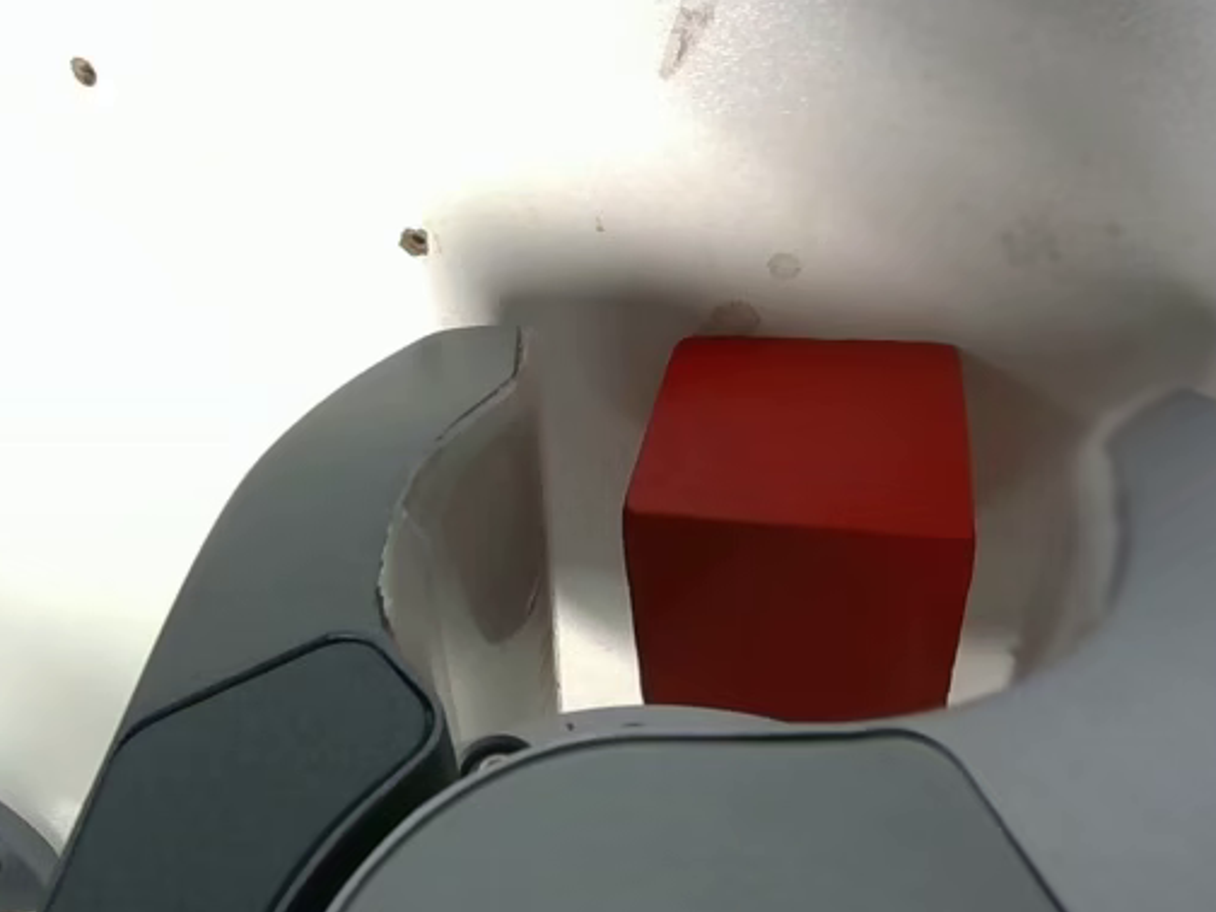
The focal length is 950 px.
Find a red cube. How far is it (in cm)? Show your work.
Location: (804, 522)
Opposite edges: (623, 525), (973, 534)
Span in the image = sqrt((973 - 623)^2 + (534 - 525)^2) = 350 px
Actual span: about 3.8 cm
Depth = focal length * actual span / span in the image = 950 * 3.8 / 350 = 10.3 cm
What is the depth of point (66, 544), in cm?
23.3
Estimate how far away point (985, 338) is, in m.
0.129
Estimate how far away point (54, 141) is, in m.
0.155
